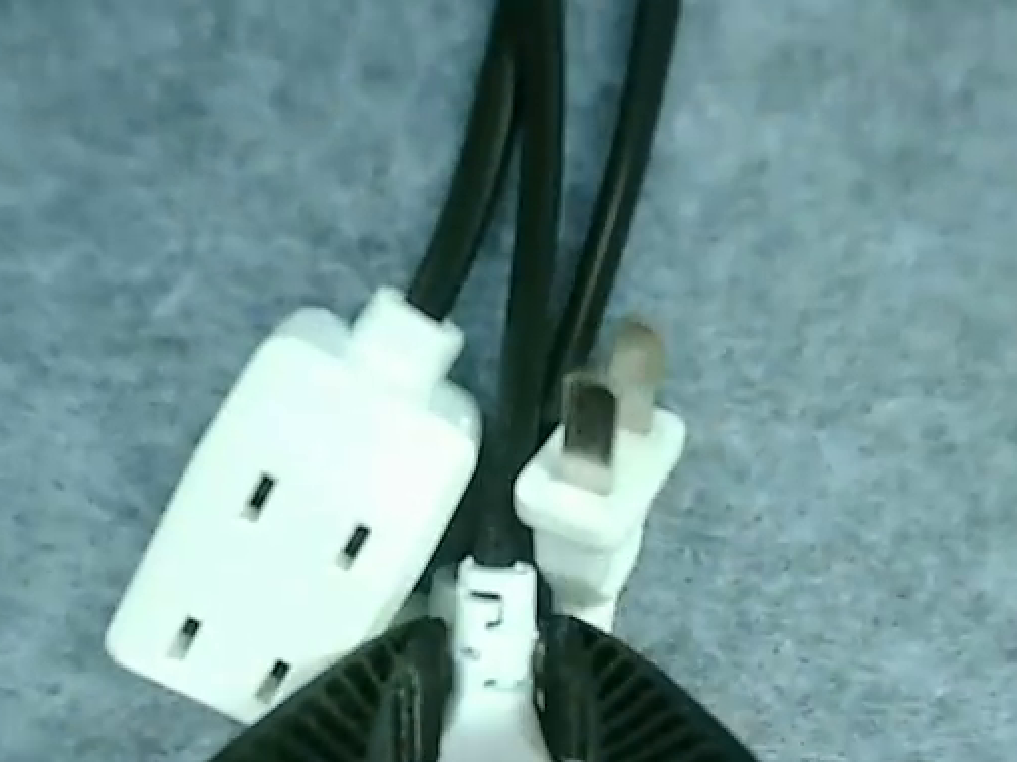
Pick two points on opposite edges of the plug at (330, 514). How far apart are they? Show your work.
Real span ~ 3.0 cm
Edge pixels: (198, 448), (426, 562)
Span in the image = sqrt((426 - 198)**2 + (562 - 448)**2) = 255 px
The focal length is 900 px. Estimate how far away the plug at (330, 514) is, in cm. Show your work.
Depth = focal length * real span / span in the image = 900 * 3.0 / 255 = 10.6 cm
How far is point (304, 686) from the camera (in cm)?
10.9
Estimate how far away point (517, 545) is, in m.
0.113
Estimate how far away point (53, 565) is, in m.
0.138
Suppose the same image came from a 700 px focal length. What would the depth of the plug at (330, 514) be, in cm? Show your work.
Depth = focal length * real span / span in the image = 700 * 3.0 / 255 = 8.2 cm
